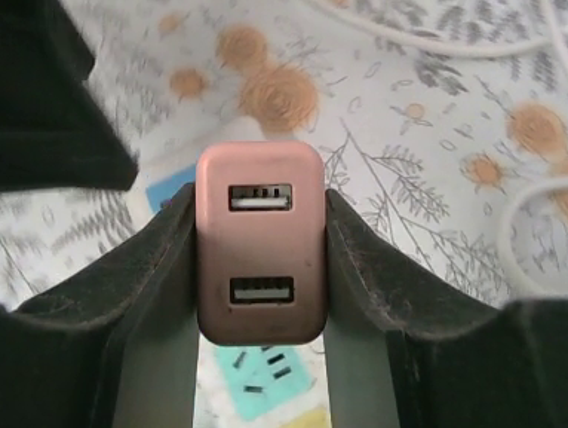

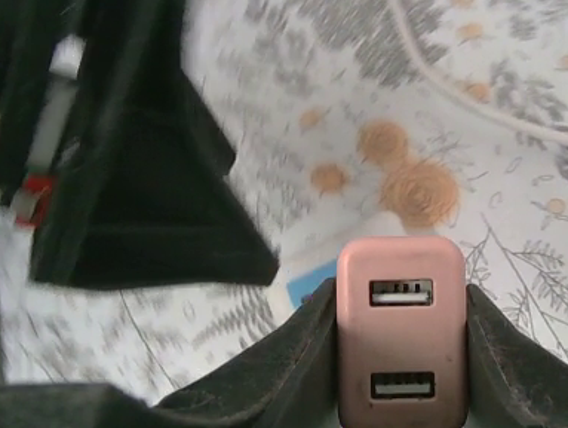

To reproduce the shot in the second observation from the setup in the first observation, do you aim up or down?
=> up
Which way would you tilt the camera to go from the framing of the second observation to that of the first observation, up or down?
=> down
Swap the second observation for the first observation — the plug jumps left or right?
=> left
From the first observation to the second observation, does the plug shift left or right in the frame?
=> right
